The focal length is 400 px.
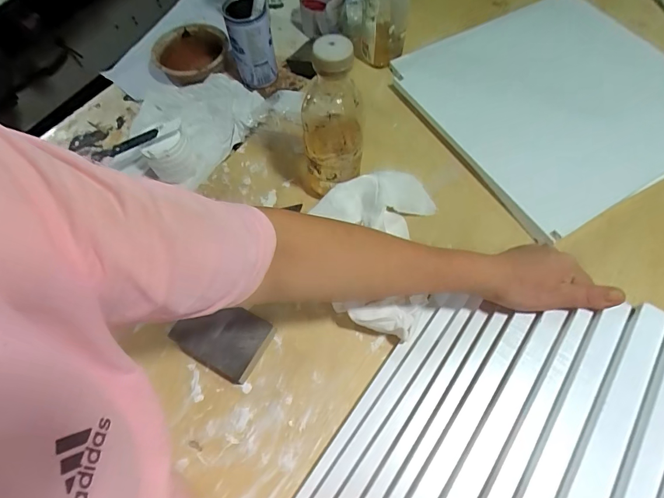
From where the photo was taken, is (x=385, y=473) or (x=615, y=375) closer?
(x=615, y=375)

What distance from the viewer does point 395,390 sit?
415 mm

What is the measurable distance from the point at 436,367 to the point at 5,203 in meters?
0.37

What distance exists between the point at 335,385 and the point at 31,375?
0.31 metres

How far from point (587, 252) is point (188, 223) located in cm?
47.6

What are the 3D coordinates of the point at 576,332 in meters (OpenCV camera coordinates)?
(0.224, 0.077, 0.362)

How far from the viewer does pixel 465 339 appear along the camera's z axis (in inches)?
16.22

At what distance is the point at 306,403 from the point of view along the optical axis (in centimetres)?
43.5

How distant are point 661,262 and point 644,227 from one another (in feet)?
0.16

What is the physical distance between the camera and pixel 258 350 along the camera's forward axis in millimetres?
441

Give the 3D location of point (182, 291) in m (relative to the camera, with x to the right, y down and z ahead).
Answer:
(-0.095, 0.027, 0.252)

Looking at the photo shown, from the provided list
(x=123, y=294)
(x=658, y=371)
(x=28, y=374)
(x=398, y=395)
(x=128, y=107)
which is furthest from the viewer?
(x=128, y=107)

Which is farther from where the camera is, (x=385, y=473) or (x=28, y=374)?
(x=385, y=473)

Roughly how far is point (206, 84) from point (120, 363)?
0.59 m

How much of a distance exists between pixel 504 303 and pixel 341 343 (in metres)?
0.18

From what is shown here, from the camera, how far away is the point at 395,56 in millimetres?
671

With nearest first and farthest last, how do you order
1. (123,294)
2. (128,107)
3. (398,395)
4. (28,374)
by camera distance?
(28,374) → (123,294) → (398,395) → (128,107)

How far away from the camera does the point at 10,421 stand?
173 millimetres

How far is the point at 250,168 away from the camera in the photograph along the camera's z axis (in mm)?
603

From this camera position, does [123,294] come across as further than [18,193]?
Yes

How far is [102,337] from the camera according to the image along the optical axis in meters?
0.24

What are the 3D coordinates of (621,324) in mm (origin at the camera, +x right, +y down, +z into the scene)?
(255, 67, 347)

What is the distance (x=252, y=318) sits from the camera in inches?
18.13
